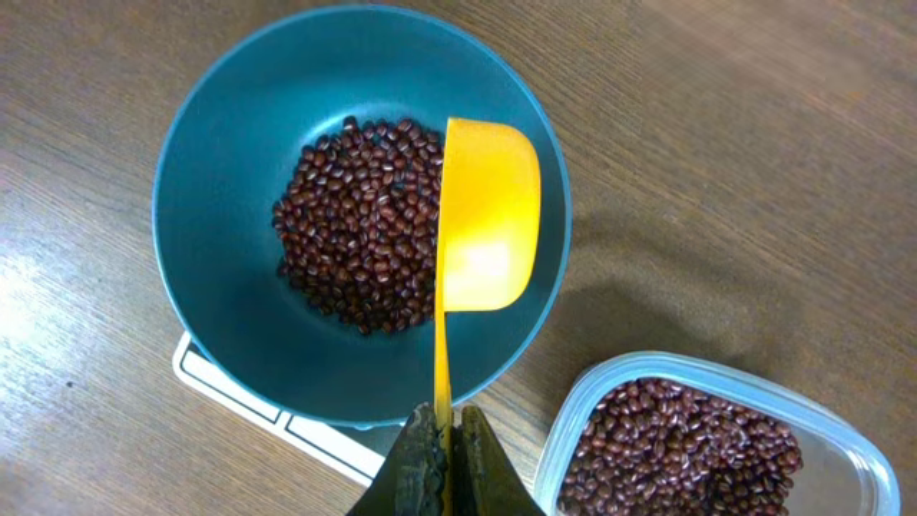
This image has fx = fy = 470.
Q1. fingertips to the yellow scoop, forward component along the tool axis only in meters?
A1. Roughly 0.044 meters ahead of the tips.

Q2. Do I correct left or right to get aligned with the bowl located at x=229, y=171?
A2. Confirmed: left.

